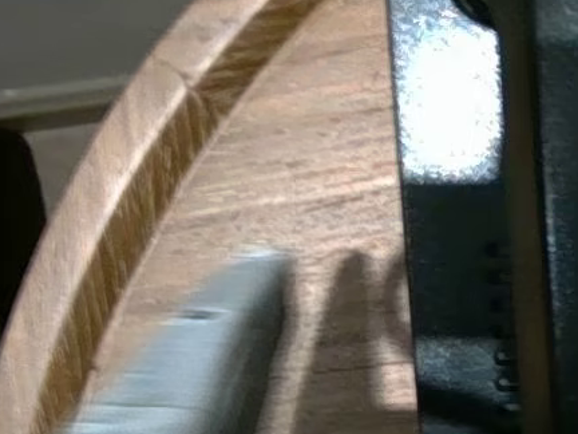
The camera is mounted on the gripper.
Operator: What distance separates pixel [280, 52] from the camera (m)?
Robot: Depth: 0.187 m.
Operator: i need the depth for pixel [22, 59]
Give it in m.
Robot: Looks like 0.700 m.
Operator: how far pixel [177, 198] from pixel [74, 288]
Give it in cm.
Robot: About 2.8 cm.
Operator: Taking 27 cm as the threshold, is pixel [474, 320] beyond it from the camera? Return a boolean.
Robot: False
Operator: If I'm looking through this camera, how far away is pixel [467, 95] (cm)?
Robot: I'd say 12.3 cm.
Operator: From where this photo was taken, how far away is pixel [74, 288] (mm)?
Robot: Maybe 192 mm.
